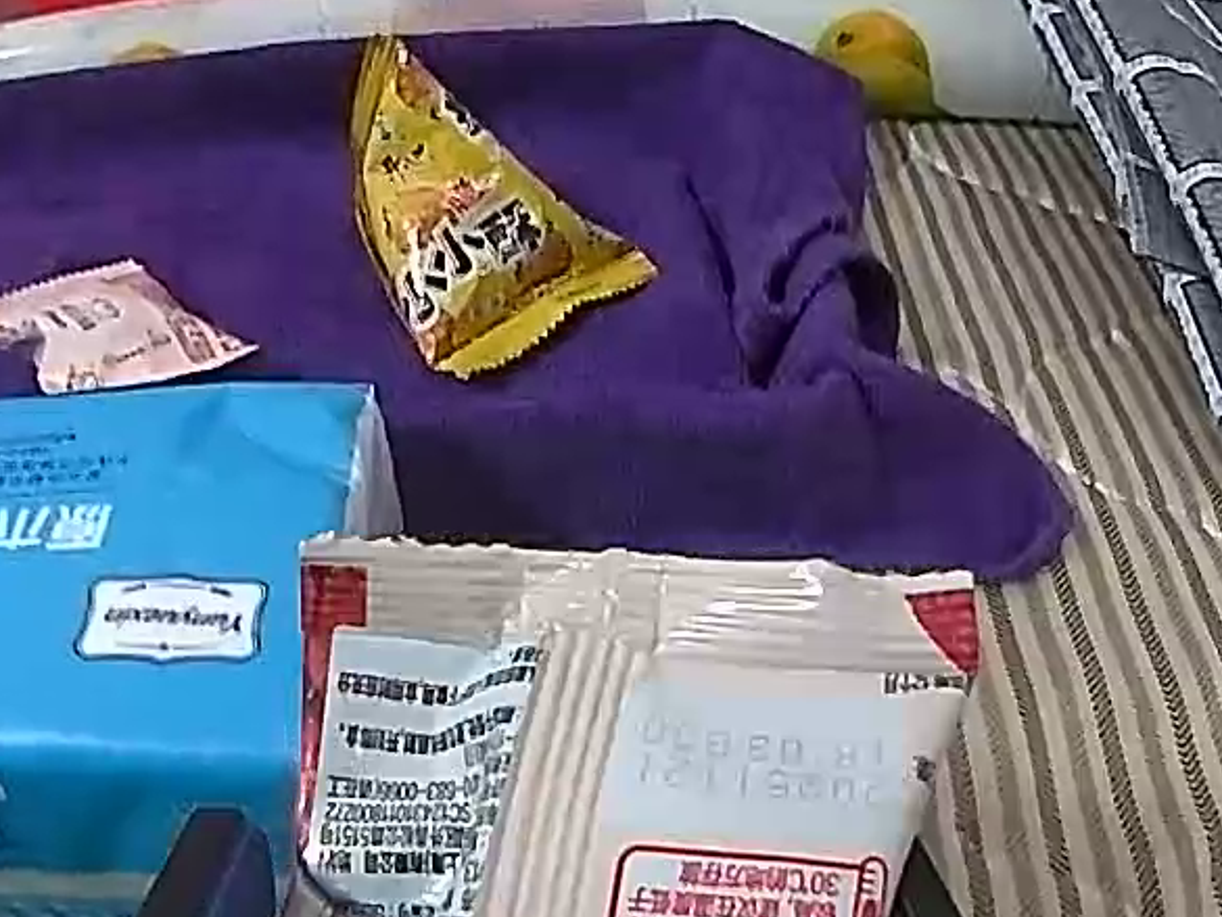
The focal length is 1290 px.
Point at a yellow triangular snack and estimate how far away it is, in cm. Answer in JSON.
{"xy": [477, 243], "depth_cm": 31.1}
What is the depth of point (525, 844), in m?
0.11
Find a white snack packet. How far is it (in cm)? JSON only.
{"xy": [633, 901], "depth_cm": 10.2}
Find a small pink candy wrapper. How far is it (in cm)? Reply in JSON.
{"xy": [101, 333], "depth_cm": 30.4}
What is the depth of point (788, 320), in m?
0.28
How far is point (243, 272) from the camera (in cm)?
35.6
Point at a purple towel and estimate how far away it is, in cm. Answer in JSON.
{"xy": [195, 232], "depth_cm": 37.5}
